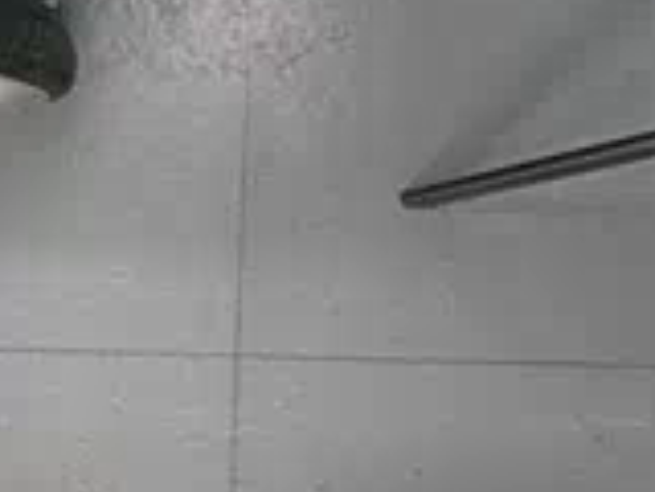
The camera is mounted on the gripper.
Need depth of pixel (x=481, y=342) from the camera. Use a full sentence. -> From where the picture was taken, pixel (x=481, y=342) is about 72.7 centimeters away.
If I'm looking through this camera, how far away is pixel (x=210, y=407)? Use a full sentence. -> The z-distance from the camera to pixel (x=210, y=407) is 70.6 centimeters.
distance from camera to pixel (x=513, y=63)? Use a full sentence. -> From where the picture was taken, pixel (x=513, y=63) is about 72.6 centimeters away.
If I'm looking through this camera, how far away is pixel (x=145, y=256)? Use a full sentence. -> The distance between the camera and pixel (x=145, y=256) comes out to 69.9 centimeters.
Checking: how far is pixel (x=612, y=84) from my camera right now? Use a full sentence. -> Seen from the camera, pixel (x=612, y=84) lies at a depth of 73.4 centimeters.
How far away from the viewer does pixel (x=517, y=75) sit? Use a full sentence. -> From the viewpoint of this photo, pixel (x=517, y=75) is 72.6 centimeters away.
